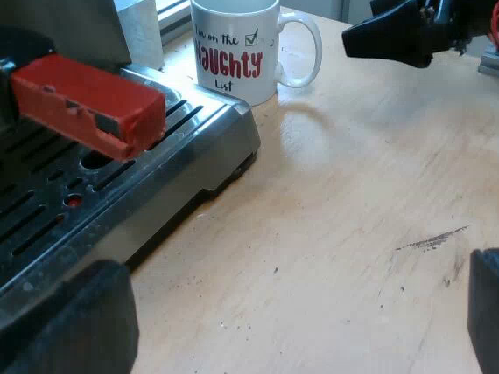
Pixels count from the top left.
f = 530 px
(1) length the holder please
Solution: 5.0 cm
(2) Is the holder small enough across to fit a 4 cm opening?
Solution: Yes
(3) Please report the distance between the lens and the holder.
Solution: 15.9 cm
